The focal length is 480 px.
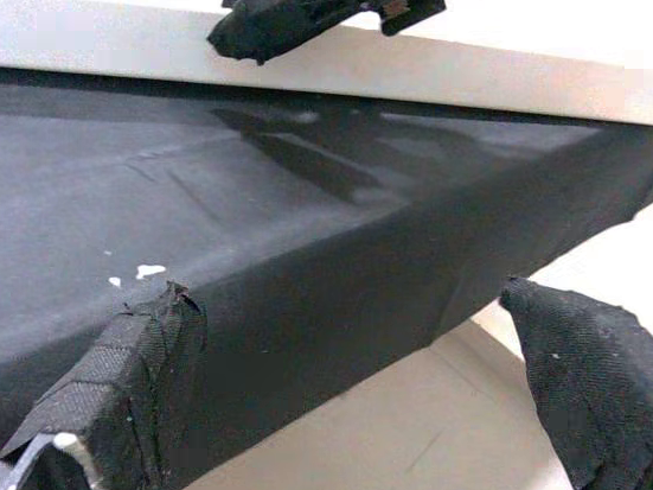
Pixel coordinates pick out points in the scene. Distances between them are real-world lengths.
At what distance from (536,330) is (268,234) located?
0.117 m

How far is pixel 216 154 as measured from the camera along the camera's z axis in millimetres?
233

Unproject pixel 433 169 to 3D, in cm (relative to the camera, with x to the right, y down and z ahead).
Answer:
(5.7, -4.1, 25.9)

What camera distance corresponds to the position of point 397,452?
0.870 m

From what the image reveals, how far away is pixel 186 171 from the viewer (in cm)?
22.2

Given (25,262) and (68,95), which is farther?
(68,95)

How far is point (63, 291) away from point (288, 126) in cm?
15.4

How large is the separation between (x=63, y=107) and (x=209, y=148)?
7.2 centimetres

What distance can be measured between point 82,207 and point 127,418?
0.134 metres

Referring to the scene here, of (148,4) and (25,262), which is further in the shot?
(148,4)

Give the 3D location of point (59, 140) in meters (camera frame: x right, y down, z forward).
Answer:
(-0.117, -0.046, 0.211)

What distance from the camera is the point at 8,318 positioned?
0.138 m

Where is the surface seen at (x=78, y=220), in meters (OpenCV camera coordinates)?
(-0.089, -0.009, 0.174)

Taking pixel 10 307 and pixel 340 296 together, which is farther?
pixel 340 296

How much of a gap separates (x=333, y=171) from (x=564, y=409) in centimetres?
17.4

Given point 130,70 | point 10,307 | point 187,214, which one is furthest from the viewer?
point 130,70

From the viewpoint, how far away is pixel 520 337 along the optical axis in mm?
101

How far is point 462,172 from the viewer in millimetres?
264

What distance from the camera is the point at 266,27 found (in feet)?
0.759

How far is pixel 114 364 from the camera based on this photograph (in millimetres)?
69

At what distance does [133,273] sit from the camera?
0.162 meters

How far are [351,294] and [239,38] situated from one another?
138mm

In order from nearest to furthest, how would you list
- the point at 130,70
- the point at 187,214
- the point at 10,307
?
the point at 10,307
the point at 187,214
the point at 130,70
